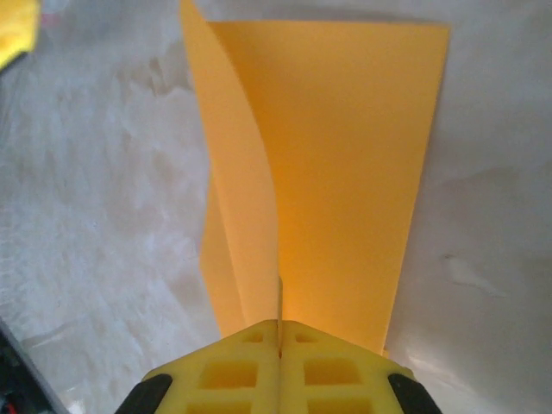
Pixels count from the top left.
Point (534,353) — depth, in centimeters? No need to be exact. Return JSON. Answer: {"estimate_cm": 9}
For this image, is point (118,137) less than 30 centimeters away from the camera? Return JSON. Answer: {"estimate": true}
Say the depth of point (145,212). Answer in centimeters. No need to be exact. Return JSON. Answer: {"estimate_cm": 20}
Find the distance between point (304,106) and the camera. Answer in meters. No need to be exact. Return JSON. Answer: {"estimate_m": 0.12}
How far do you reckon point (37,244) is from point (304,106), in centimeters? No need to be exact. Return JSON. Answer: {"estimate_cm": 31}
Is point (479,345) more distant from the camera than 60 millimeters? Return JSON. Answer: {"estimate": true}
